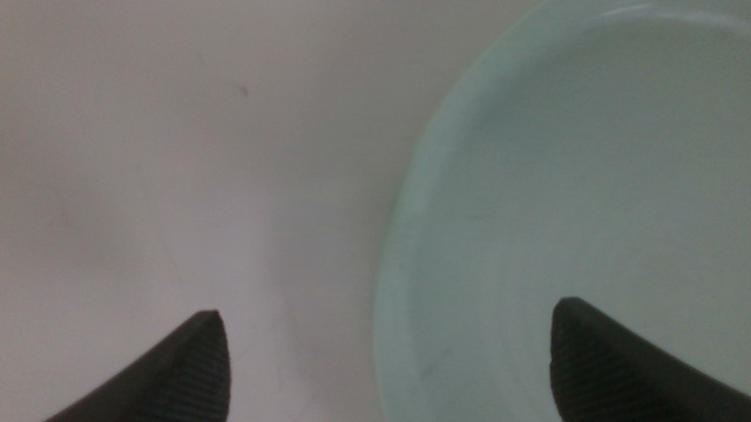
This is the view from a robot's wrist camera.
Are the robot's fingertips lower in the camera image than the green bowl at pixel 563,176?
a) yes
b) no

a

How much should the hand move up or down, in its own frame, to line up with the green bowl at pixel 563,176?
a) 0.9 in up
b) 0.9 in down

a

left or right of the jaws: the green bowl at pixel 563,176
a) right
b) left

a

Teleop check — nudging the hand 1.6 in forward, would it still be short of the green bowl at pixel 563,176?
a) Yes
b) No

a

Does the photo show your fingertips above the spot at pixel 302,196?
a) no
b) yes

a

